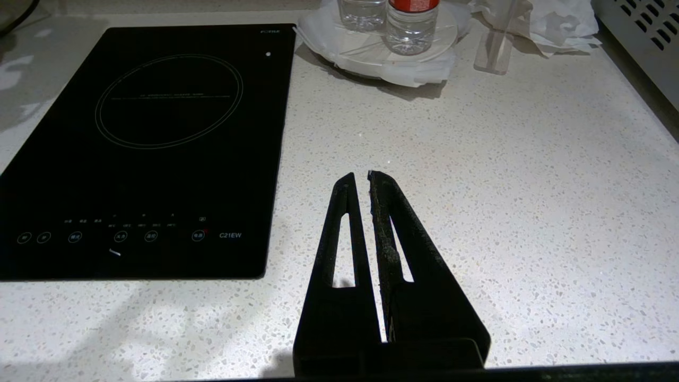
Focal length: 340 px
Operator: Tell me the distance from the viewpoint to pixel column 225, row 289.
Robot: 0.305m
Operator: What's the depth to pixel column 456, row 40?
Robot: 0.479m
Operator: Quick one: depth of pixel column 325, row 48?
Robot: 0.454m
Operator: Compute the norm of the vector from pixel column 502, row 57 to pixel column 325, row 48.
Robot: 0.255m
Operator: At what distance from the camera does pixel column 502, row 57 appear?
Robot: 0.489m
Operator: Guess how far pixel column 301, row 222 is from the lens.
Robot: 0.344m
Operator: distance from pixel column 301, row 222 to pixel column 604, row 311?
Robot: 0.281m
Operator: What's the z-distance of pixel column 314, row 83 from the camera?
Robot: 0.470m
